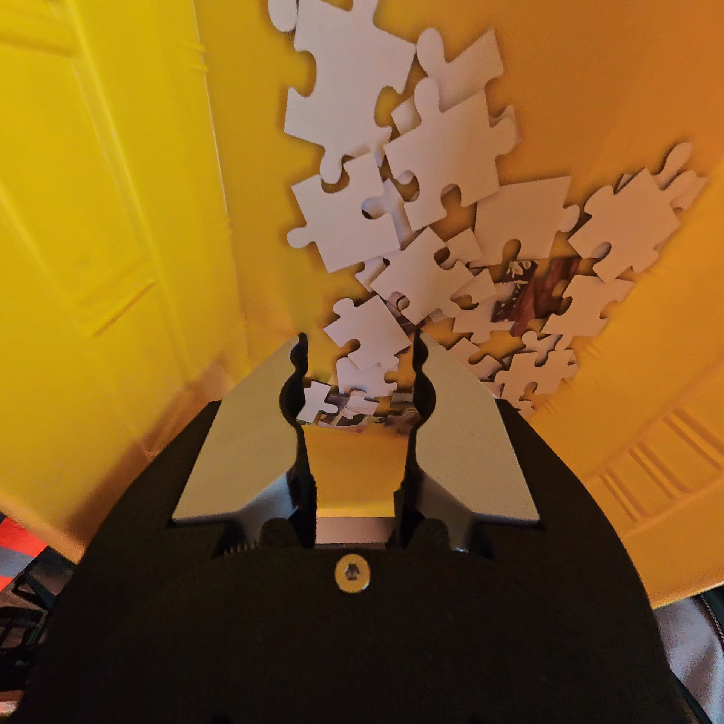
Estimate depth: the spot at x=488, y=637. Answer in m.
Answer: 0.043 m
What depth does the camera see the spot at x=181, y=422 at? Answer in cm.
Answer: 10.4 cm
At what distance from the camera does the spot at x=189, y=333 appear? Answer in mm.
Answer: 101 mm
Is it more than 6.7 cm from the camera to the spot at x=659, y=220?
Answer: yes
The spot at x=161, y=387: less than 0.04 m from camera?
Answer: no
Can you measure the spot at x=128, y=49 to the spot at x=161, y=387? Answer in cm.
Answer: 7.8 cm
